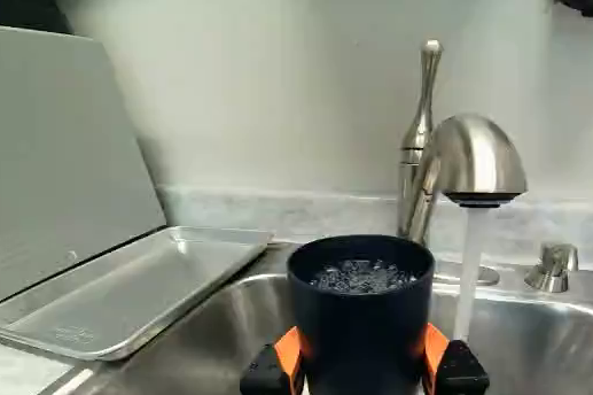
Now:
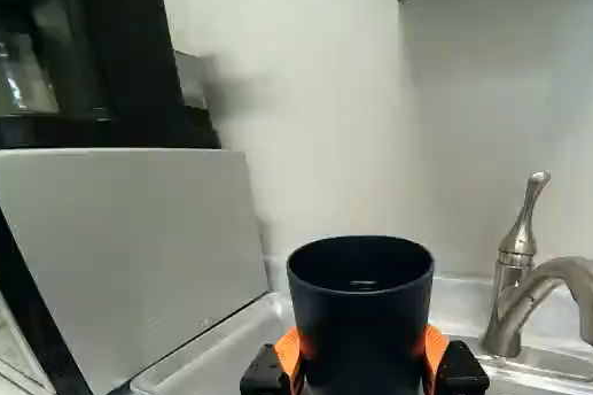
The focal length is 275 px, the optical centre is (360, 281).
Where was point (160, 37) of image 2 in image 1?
out of view
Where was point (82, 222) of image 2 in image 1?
out of view
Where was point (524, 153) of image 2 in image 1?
[431, 39]
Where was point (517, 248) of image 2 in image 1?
[419, 142]
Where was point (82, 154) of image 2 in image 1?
out of view
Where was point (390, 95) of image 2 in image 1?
out of view
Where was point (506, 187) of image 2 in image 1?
[415, 84]
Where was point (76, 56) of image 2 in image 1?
out of view
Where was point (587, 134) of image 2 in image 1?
[494, 15]
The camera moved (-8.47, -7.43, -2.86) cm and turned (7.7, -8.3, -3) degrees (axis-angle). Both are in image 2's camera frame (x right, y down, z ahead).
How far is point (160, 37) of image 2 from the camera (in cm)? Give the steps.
Match in image 1: out of view, so can't triangulate
Depth by eye: about 38.6 cm
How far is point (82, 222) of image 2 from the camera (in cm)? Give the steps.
Match in image 1: out of view, so can't triangulate
Depth by eye: about 30.8 cm
